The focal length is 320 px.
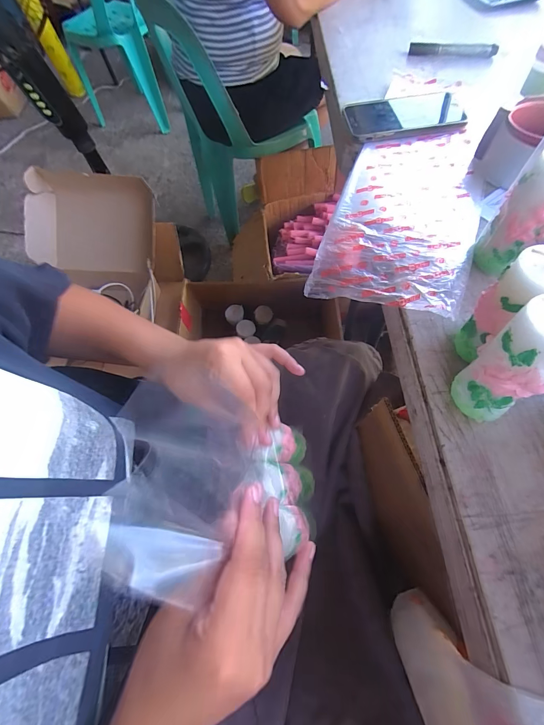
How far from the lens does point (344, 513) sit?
45.4cm

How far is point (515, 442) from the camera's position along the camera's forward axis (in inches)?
9.22

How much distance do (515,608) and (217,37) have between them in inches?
44.15

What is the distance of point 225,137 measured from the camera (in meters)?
0.886

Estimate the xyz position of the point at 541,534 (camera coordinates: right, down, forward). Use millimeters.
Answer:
(183, 114, 211)

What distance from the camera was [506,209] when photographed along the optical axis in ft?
0.828

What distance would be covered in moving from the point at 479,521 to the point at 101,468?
27.0 cm

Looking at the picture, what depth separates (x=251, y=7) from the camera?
2.169 feet

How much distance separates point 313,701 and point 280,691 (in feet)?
0.104

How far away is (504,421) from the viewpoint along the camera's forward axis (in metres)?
0.241

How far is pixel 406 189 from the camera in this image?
0.344 m

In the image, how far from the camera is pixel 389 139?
0.386m

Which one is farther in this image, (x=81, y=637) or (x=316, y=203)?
(x=316, y=203)

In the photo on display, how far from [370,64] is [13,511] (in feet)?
2.420

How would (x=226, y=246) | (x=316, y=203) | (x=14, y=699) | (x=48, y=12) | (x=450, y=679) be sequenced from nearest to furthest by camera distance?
(x=14, y=699)
(x=450, y=679)
(x=316, y=203)
(x=226, y=246)
(x=48, y=12)

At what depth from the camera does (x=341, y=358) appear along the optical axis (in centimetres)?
44.6

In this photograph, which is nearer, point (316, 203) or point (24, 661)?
point (24, 661)

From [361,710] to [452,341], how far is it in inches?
13.86

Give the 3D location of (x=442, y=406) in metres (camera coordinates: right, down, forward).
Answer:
(0.141, 0.034, 0.253)

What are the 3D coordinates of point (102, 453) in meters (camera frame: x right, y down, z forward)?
(-0.122, 0.065, 0.249)

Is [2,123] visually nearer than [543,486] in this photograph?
No

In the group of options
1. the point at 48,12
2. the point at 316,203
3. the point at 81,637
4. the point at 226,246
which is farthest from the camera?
the point at 48,12

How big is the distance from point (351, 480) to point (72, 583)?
0.338 metres
